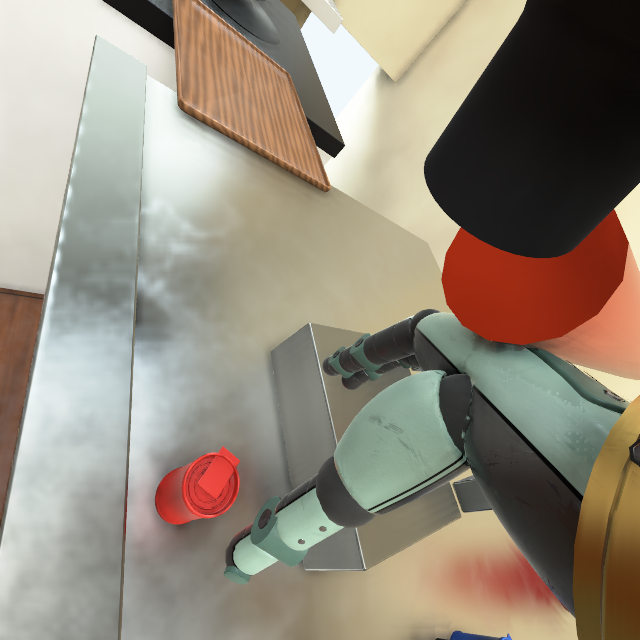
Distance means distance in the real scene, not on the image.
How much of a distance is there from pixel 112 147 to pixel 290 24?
101.4 centimetres

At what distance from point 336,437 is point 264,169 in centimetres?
38.2

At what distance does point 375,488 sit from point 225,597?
0.183m

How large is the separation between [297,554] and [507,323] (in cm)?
8.7

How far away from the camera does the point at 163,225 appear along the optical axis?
29.2 centimetres

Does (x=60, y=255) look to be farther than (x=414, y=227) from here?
No

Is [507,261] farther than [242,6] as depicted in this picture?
No

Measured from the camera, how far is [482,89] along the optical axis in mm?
38

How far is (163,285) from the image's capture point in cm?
26.3

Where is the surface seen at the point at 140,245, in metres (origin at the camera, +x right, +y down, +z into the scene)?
(-0.148, -0.061, 0.266)

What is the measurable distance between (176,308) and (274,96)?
21.11 inches

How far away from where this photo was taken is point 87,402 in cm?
18.4

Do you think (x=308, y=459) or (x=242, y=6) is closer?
(x=308, y=459)

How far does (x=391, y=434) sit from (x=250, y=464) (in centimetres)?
19.6

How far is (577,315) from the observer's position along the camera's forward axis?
2.47 inches

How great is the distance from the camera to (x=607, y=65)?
0.028 metres

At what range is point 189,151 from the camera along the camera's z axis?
36.5 centimetres

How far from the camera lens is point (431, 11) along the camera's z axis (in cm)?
126.1

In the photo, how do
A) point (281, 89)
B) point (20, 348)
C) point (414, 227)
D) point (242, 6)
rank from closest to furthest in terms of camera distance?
point (281, 89) < point (242, 6) < point (20, 348) < point (414, 227)

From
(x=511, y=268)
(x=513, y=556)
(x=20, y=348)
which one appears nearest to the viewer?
(x=511, y=268)

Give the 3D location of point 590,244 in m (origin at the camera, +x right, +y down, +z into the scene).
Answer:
(0.053, -0.015, 0.063)

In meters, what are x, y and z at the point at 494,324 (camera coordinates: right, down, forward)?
(0.040, 0.001, 0.074)

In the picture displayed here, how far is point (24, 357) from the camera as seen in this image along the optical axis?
0.902 m
